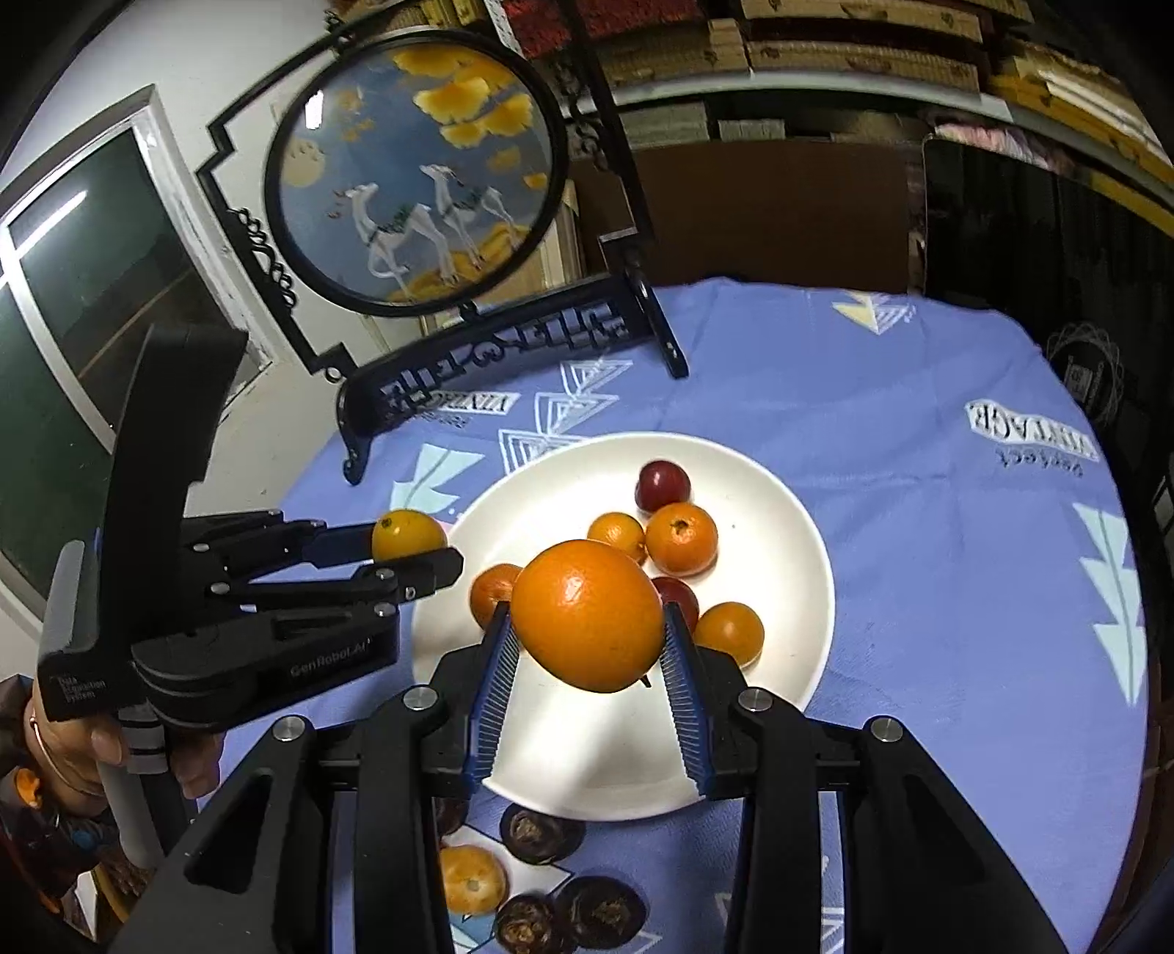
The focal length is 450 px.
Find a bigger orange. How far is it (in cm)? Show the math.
Location: (588, 615)
Edge pixels: (533, 559), (646, 671)
Size in pixels = √((646 - 533)² + (671 - 559)²) = 159 px
True size ≈ 3.9 cm
Distance from the camera = focal length × true size / size in pixels = 450 × 3.9 / 159 = 11.0 cm
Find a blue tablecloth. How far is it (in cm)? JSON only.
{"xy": [918, 470], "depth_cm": 26.5}
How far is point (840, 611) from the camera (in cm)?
23.1
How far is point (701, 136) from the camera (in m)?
0.790
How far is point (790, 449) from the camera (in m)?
0.321
